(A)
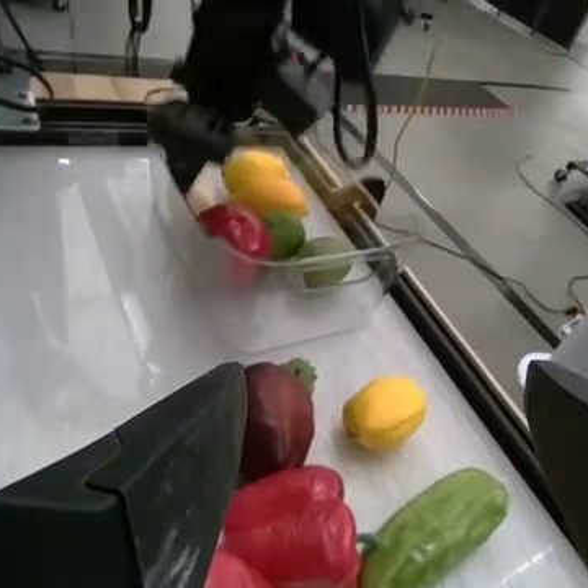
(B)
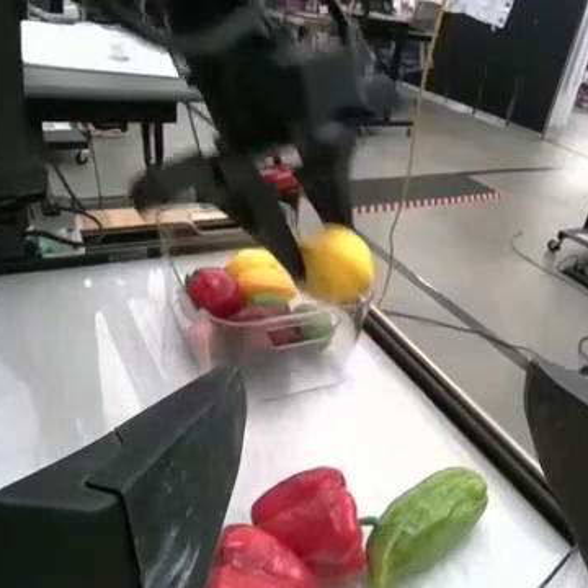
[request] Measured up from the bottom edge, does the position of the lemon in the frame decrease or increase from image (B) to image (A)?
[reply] Decrease.
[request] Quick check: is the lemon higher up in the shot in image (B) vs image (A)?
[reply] Yes.
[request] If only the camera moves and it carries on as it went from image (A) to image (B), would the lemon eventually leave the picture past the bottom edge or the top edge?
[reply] The top edge.
